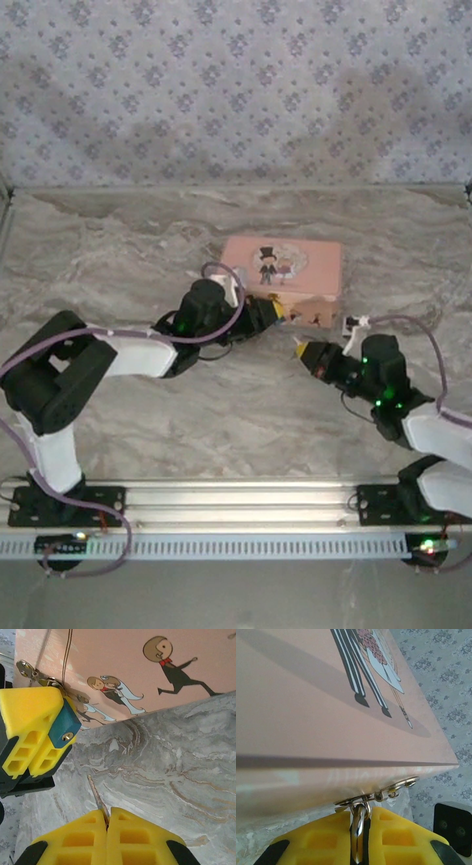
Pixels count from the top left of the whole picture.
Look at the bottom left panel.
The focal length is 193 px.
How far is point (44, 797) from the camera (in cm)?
47.5
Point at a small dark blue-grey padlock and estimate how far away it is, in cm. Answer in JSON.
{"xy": [64, 727], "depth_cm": 12.0}
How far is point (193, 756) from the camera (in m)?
0.158
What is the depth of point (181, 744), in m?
0.170
